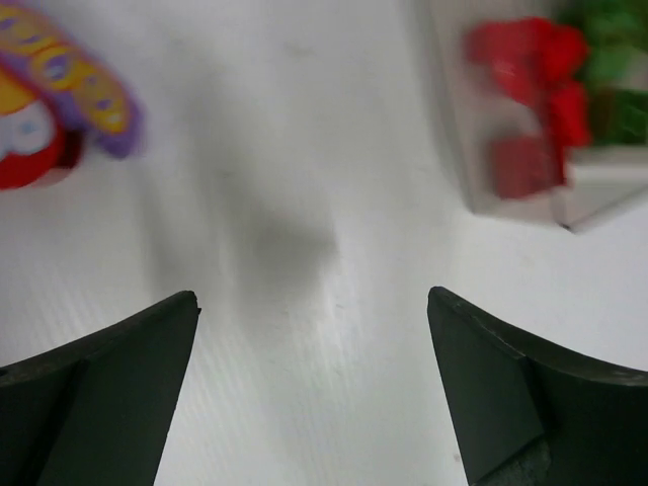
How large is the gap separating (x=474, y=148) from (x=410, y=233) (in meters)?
0.060

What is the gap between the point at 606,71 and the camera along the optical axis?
0.200m

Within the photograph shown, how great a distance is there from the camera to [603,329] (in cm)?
27.9

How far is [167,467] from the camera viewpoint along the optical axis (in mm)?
191

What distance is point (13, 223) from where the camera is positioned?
0.517ft

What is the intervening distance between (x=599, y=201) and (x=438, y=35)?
0.512ft

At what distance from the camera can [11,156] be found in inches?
4.95

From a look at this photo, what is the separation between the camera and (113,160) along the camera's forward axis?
0.166m

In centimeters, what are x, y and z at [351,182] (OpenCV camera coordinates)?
(1.3, -3.2, 20.2)

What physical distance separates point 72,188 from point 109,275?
39 mm

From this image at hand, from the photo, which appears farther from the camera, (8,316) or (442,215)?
(442,215)

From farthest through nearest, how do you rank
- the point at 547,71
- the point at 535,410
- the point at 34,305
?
the point at 547,71, the point at 34,305, the point at 535,410

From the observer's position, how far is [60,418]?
0.073 metres

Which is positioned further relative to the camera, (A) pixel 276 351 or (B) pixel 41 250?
(A) pixel 276 351

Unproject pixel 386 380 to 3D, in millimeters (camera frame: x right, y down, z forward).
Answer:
(34, 76, 225)

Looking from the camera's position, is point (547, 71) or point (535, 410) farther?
point (547, 71)

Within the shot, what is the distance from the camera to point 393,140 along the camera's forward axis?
206mm

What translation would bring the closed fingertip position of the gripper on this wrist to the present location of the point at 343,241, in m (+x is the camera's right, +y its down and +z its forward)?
(0.014, -0.021, 0.056)

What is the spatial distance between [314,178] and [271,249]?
1.58 inches

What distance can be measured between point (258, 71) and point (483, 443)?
16.7 centimetres

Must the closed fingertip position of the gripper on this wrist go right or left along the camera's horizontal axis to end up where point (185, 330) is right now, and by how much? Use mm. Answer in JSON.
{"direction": "left", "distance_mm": 43}

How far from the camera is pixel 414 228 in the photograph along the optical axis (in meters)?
0.218

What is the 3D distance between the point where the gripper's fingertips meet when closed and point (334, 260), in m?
0.058

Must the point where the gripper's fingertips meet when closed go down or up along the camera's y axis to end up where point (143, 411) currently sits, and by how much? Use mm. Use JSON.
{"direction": "down", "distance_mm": 25}

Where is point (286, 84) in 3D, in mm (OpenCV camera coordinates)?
(-19, -75, 184)

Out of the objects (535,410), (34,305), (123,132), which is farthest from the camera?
(34,305)

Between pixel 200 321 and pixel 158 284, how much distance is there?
2.6 centimetres
